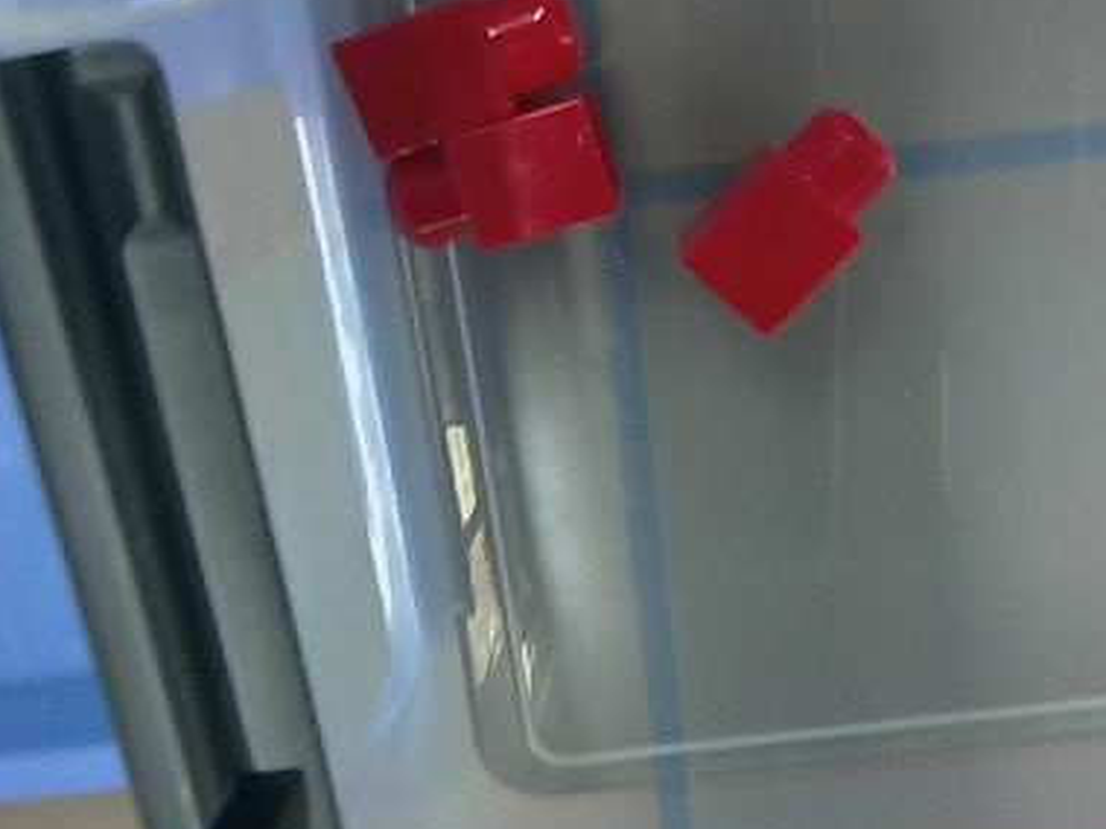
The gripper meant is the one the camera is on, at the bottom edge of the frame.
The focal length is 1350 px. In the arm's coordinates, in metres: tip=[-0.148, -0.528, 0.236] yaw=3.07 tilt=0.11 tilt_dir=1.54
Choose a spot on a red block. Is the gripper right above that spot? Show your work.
Red block: at (766, 243)
Where the gripper would land: (653, 331)
Error right in the image: about 0.028 m
Error up in the image: about 0.032 m
Image right, in the arm's axes = (cos(yaw), sin(yaw)) = (cos(3.07), sin(3.07)) = (-0.997, 0.072)
Image up, in the arm's axes = (-sin(yaw), cos(yaw)) = (-0.072, -0.997)
Move = error right * image right + error up * image up = 0.028 * (-0.997, 0.072) + 0.032 * (-0.072, -0.997) = (-0.030, -0.030) m
Goal = tip + move = (-0.148, -0.528) + (-0.030, -0.030) = (-0.178, -0.558) m
Length of the move = sqrt((-0.030)^2 + (-0.030)^2) = 0.042 m
Lined up (within 0.02 m)? 0.042 >= 0.02, so no
